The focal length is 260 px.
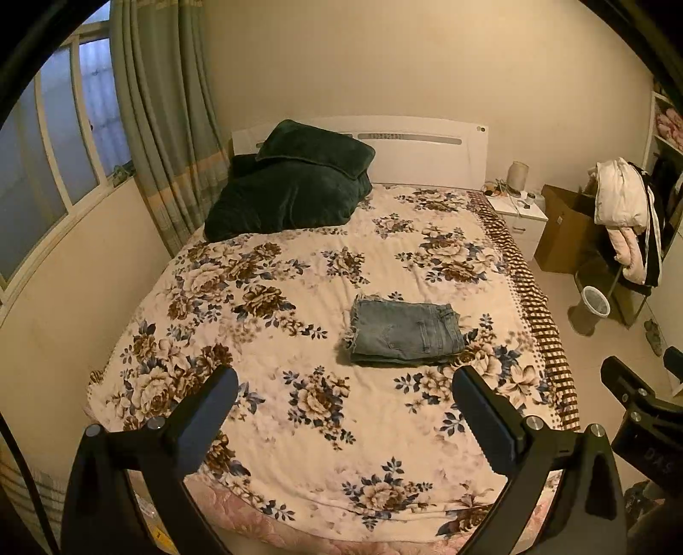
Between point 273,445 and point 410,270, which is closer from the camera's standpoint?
point 273,445

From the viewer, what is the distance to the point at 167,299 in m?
1.029

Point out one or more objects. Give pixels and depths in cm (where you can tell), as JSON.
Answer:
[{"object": "curtained window", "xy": [64, 149]}, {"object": "white nightstand", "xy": [518, 217], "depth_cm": 148.6}, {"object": "cardboard box", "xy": [563, 226], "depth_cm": 141.0}, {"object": "floral bedspread", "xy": [299, 299], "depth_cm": 100.0}, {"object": "waste bin", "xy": [593, 305]}]

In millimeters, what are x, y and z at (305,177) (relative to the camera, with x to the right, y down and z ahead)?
(-202, -612, 1330)

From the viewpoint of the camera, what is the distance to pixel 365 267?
1.107 metres

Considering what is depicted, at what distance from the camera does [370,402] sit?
2.256 ft

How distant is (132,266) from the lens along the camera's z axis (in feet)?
3.811

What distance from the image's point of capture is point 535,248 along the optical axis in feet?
5.364

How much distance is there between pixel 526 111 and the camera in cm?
119.7

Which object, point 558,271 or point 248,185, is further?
point 558,271

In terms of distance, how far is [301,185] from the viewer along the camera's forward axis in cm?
132.0

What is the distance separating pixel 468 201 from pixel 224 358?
1636 mm

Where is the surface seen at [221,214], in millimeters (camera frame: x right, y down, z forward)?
(-702, -431, 1351)

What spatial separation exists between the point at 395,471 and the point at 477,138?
1962 millimetres

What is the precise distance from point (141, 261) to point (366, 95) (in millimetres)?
1793

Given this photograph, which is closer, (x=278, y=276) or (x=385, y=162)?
(x=278, y=276)

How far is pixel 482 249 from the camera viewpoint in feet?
3.738

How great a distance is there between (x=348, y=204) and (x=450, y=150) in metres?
0.894
